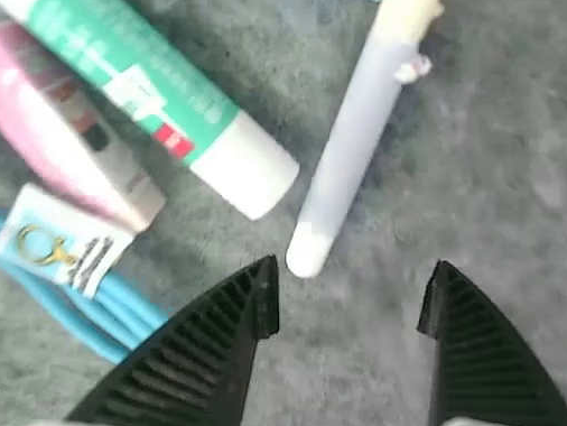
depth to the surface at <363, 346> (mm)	165
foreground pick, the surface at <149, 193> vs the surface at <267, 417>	surface at <149, 193>
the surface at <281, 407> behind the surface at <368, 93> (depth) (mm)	54
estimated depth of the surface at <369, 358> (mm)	166
